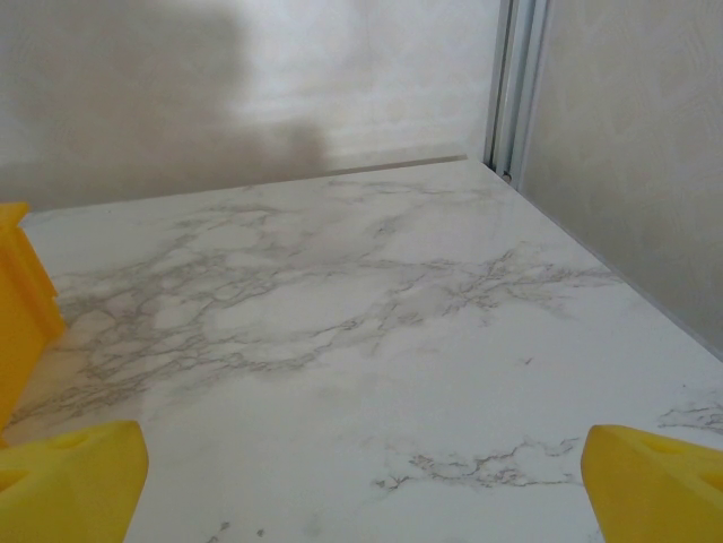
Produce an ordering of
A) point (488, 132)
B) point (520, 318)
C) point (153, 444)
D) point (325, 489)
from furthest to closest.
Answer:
point (488, 132)
point (520, 318)
point (153, 444)
point (325, 489)

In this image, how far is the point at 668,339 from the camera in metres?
0.259

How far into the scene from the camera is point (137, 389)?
0.241 metres

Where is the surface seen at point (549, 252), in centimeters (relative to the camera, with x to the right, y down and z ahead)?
(14.5, -1.7, 34.0)

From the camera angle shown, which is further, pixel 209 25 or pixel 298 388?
pixel 209 25

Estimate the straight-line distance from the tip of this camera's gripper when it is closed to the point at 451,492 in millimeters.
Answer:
118

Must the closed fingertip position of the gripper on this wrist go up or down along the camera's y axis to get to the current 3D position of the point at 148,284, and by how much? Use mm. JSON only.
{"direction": "up", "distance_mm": 29}

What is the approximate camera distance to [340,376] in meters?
0.245

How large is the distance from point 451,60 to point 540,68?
8.9 centimetres

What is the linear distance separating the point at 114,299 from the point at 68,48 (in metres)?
0.233

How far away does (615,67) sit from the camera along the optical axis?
1.138 ft

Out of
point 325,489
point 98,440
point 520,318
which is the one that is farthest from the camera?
point 520,318

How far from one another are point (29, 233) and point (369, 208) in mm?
303

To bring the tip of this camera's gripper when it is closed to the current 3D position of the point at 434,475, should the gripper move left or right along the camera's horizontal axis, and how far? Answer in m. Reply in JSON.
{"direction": "right", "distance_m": 0.032}

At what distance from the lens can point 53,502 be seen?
6.8 centimetres

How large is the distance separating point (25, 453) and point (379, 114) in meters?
0.452

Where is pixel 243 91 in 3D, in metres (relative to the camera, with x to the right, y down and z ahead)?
(-0.114, -0.177, 0.427)

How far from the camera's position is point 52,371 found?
0.834 ft

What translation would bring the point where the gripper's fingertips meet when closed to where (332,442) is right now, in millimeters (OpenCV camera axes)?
(-14, 44, 118)

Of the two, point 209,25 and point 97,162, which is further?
point 97,162

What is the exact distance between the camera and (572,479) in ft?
0.631

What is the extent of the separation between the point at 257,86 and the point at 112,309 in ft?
0.823

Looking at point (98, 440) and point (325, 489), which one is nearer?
point (98, 440)

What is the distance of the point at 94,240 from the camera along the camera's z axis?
0.376m

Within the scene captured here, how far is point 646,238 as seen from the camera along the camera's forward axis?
34.2cm

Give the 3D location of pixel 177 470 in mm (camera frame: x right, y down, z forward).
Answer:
(-84, 89, 202)

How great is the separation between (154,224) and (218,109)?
0.425 ft
